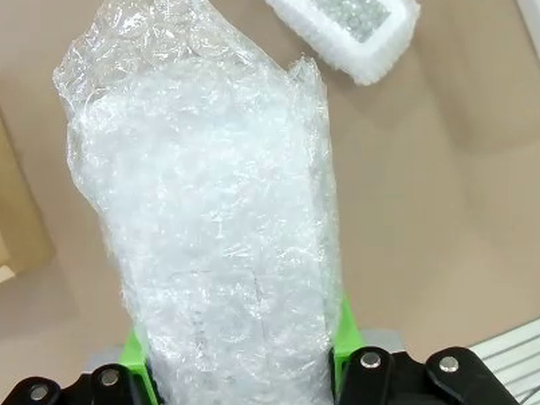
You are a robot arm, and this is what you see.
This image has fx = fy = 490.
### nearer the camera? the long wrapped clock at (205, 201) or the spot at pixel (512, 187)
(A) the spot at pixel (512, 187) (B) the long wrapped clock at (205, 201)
B

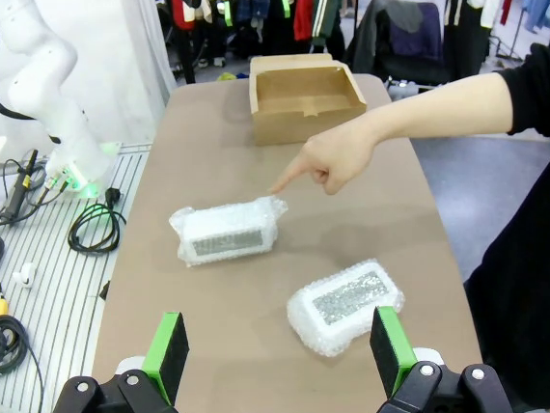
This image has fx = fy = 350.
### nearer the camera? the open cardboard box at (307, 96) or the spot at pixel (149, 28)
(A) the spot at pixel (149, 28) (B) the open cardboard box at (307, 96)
B

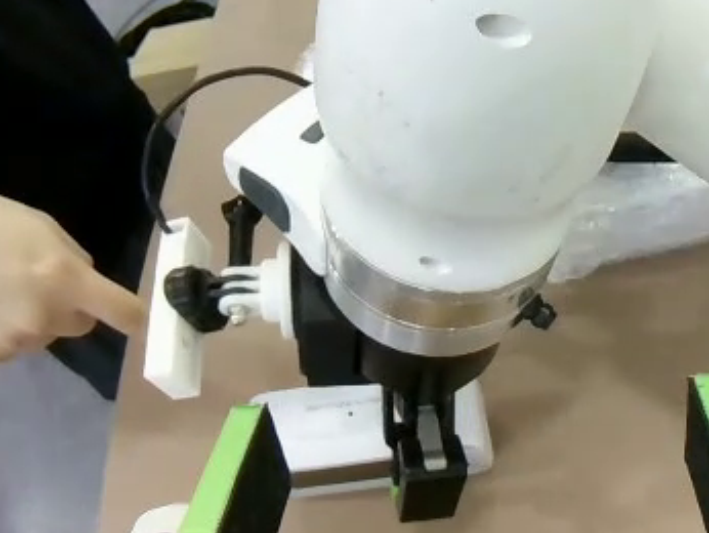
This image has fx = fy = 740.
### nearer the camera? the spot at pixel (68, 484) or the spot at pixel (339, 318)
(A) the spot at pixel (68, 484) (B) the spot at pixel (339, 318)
B

